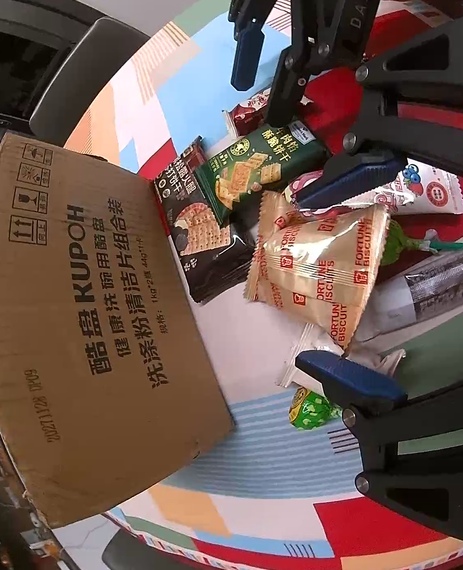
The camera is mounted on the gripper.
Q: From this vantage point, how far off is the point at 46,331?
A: Approx. 92 millimeters.
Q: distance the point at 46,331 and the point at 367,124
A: Approx. 151 millimeters.
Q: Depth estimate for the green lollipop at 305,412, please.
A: Approx. 123 millimeters.
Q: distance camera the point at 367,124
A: Approx. 59 millimeters.
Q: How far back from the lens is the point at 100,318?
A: Approx. 121 millimeters.
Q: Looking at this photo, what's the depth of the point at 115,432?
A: Approx. 97 millimeters.
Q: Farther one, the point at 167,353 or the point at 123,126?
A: The point at 123,126.
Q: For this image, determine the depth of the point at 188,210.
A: Approx. 177 millimeters.
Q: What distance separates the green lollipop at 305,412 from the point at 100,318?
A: Approx. 123 millimeters.
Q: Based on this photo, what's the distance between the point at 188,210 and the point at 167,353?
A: Approx. 102 millimeters.
